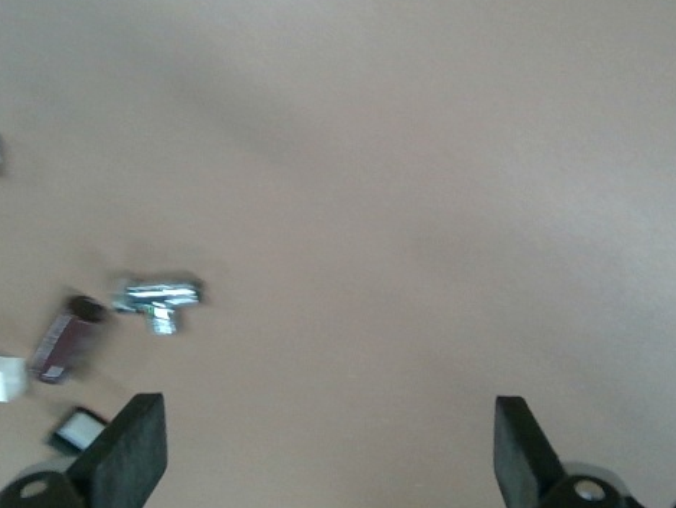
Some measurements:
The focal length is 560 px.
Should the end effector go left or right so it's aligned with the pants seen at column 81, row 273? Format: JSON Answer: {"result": null}
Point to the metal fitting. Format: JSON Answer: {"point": [159, 296]}
